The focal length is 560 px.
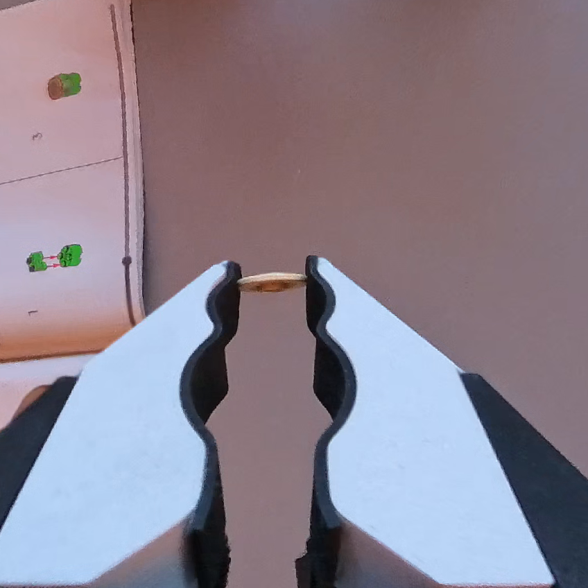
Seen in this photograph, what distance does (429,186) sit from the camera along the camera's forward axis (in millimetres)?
250

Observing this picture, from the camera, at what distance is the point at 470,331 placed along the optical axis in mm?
240

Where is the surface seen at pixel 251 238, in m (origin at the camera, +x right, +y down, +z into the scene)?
(-0.021, -0.026, 0.265)

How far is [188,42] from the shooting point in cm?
28.2

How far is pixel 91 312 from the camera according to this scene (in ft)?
0.868

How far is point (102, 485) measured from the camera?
0.074 metres

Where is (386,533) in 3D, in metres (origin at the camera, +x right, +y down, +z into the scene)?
(0.011, 0.030, 0.068)

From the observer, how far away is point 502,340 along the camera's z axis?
237mm

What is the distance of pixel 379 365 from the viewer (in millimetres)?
98

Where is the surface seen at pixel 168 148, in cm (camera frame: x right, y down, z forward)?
(-6.4, -7.2, 27.9)

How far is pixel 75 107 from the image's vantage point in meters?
0.292

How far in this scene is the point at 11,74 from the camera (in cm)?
30.3
